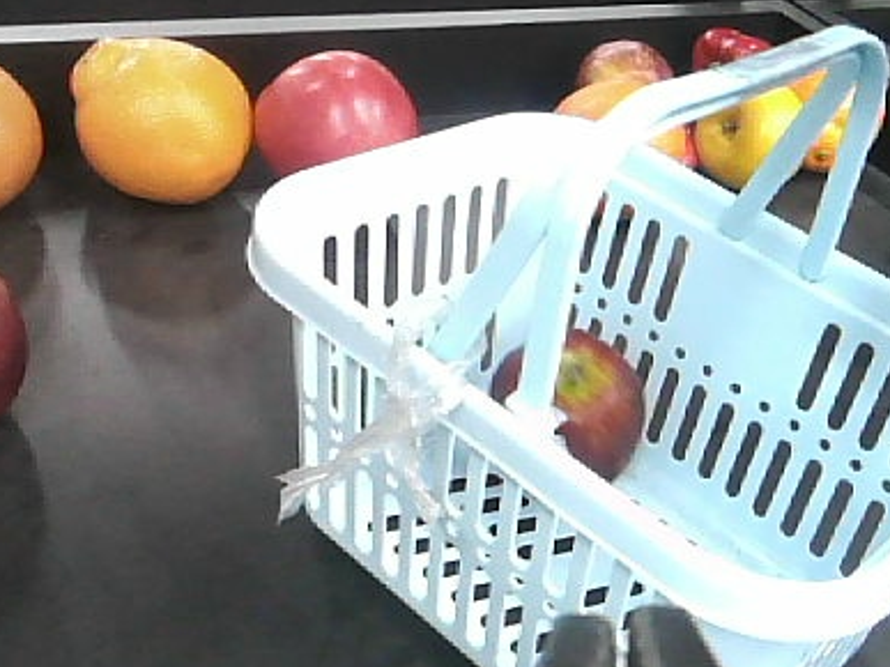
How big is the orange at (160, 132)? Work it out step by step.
Real size: about 9.1 cm
Endpoints: (160, 37), (160, 201)
Apparent size = 201 - 37 = 164 px
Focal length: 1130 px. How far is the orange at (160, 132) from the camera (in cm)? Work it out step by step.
Distance from the camera = focal length * real size / apparent size = 1130 * 9.1 / 164 = 62.7 cm
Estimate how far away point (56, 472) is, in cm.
49.9
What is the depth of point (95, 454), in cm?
51.1
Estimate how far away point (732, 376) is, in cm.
51.9
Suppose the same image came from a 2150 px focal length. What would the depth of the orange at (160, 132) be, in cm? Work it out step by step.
Distance from the camera = focal length * real size / apparent size = 2150 * 9.1 / 164 = 119.3 cm
